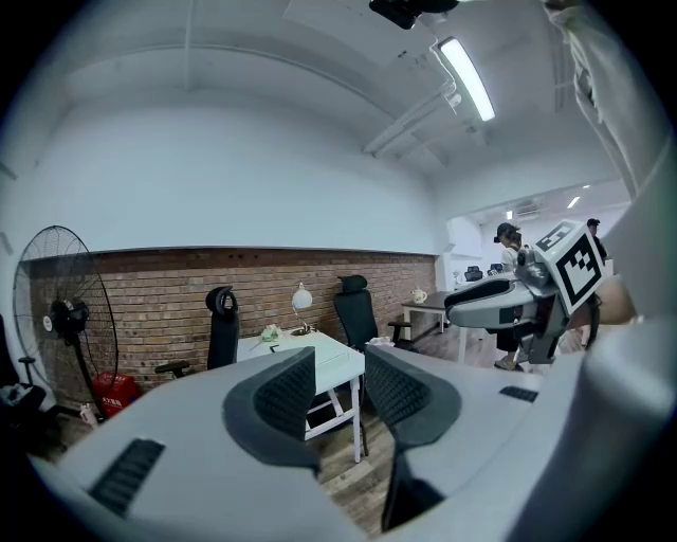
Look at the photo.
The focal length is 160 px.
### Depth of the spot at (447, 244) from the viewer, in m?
2.53 m

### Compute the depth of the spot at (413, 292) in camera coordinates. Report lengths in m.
1.84 m

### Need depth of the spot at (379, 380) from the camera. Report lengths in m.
0.09 m

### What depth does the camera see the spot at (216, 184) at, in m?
0.89 m

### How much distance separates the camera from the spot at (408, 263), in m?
2.26 m

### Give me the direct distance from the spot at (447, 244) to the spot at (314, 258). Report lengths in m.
2.47 m

